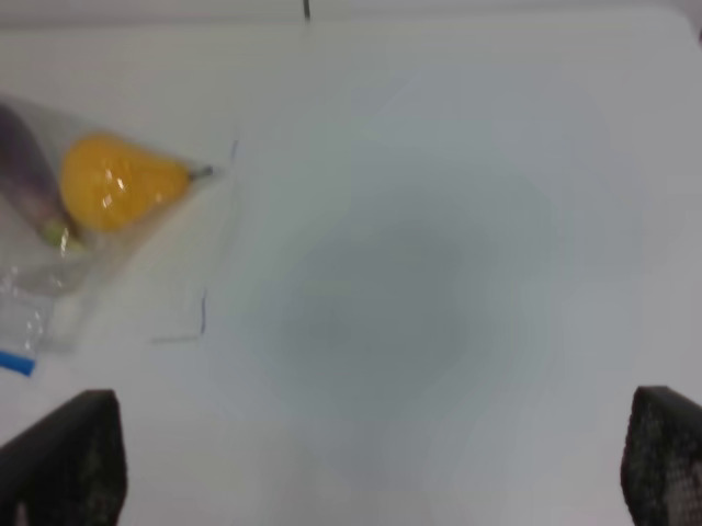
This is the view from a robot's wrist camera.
1. How far is the spot at (248, 430) from where the picture was taken, in centimeters? Answer in JSON.
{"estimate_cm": 40.7}
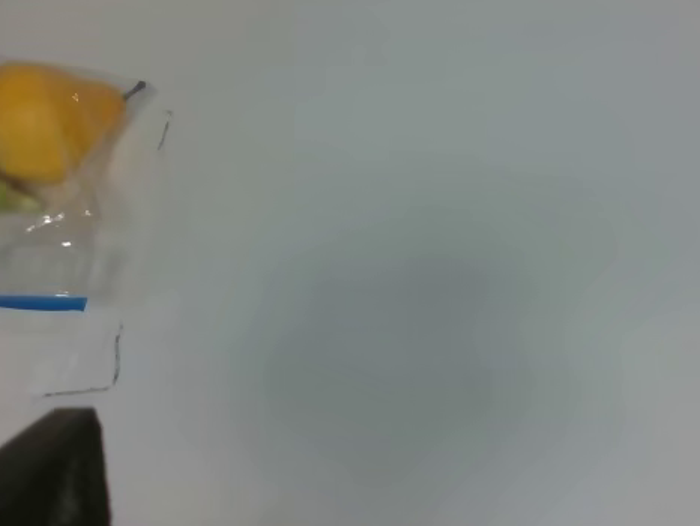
2. How far is the bag at (45, 236) from where the picture was taken, in centimeters? Answer in JSON.
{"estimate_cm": 51.6}
